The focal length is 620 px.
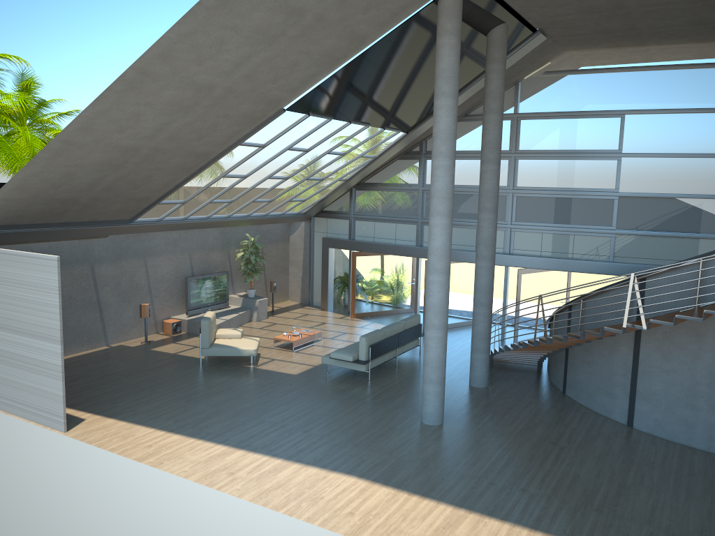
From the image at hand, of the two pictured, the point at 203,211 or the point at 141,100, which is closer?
the point at 141,100

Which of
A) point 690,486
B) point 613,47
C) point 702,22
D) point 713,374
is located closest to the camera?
point 690,486

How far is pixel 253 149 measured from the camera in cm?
1230

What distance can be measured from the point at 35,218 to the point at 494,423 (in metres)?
8.97

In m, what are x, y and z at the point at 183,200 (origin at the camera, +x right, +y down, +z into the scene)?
(-3.80, -1.47, 13.51)

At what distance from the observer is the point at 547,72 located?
14.8 m

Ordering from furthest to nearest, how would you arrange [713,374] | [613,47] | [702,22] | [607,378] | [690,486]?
[613,47]
[702,22]
[607,378]
[713,374]
[690,486]

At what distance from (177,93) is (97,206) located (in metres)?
4.00

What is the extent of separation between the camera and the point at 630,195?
14260 mm

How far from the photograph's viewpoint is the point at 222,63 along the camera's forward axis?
8819 mm

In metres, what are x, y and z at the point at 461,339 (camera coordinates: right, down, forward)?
(2.71, 1.86, 16.09)

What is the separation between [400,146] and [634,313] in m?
7.75

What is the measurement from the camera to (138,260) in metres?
15.2

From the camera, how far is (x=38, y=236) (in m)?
11.9

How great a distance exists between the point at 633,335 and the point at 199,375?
8224 mm

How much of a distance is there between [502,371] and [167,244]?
29.2 feet

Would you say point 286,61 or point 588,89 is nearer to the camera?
point 286,61

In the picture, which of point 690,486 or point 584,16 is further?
point 584,16

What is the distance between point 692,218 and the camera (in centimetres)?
1387

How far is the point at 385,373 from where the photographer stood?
13.0 metres

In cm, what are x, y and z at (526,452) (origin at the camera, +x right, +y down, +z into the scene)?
(255, 278, 933)

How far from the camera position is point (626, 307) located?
8.95 meters

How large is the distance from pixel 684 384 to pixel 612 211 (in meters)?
5.85
